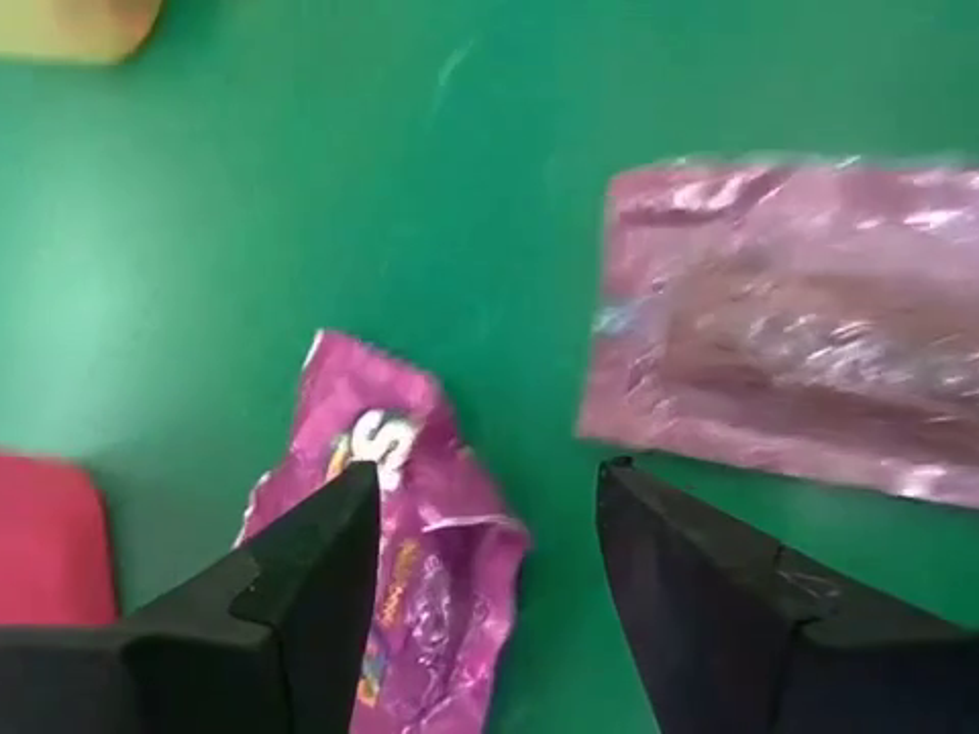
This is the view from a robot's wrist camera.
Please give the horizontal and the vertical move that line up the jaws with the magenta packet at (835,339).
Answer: right 6.5 centimeters; up 2.0 centimeters
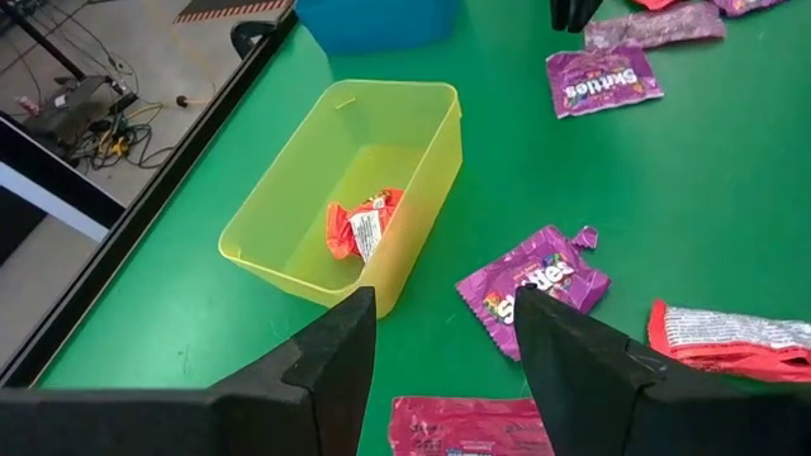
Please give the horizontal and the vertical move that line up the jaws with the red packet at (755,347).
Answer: right 16.0 centimeters; down 6.6 centimeters
